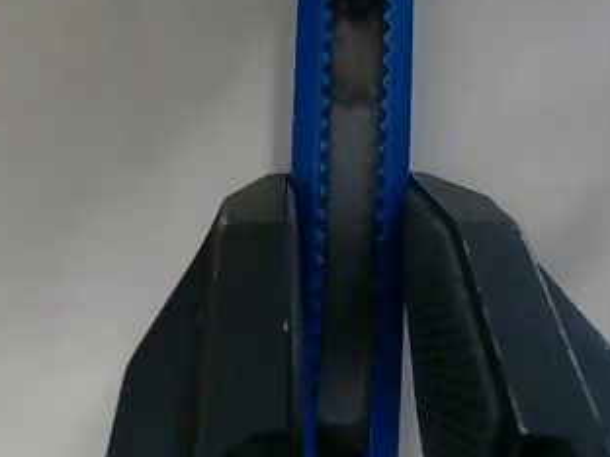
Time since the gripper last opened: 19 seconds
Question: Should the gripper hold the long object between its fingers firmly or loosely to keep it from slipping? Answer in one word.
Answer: Firmly

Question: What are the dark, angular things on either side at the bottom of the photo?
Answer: They are the gripper's fingers.

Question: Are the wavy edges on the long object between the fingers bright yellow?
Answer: No, the wavy edges are blue.

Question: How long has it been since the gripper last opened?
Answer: 19 seconds

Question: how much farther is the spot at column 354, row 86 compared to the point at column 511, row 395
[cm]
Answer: 3.4 cm

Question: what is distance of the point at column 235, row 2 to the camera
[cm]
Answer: 11.3 cm

